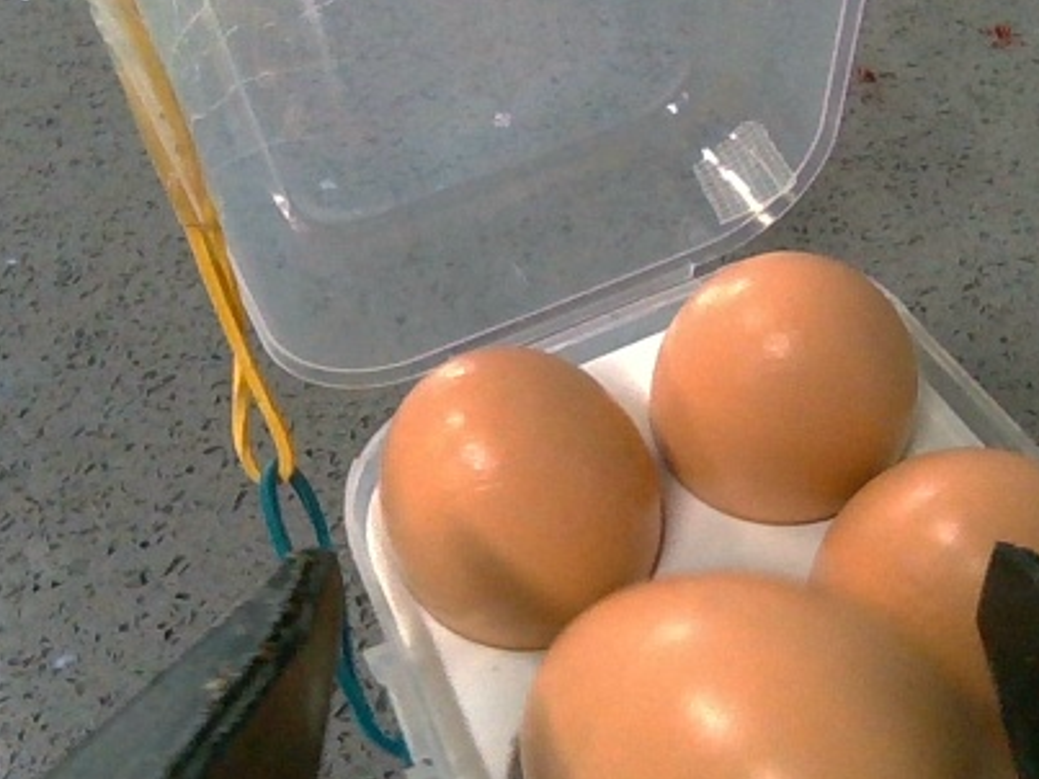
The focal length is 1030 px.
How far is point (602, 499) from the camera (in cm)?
14.4
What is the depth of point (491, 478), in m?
0.140
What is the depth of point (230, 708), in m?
0.074
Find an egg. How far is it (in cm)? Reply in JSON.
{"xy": [754, 775], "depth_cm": 9.7}
